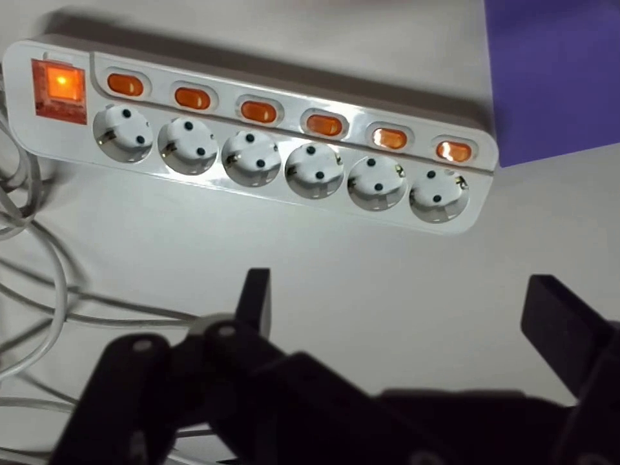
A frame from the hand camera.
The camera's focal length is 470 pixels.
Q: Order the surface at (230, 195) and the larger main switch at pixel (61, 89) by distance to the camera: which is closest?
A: the larger main switch at pixel (61, 89)
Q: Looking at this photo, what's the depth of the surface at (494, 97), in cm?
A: 31.9 cm
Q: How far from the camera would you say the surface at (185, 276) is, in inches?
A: 15.8 in
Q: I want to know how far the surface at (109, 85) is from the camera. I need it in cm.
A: 29.4 cm
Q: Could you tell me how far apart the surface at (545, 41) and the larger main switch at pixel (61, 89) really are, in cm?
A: 30.5 cm
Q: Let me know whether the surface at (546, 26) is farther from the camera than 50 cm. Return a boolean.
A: false
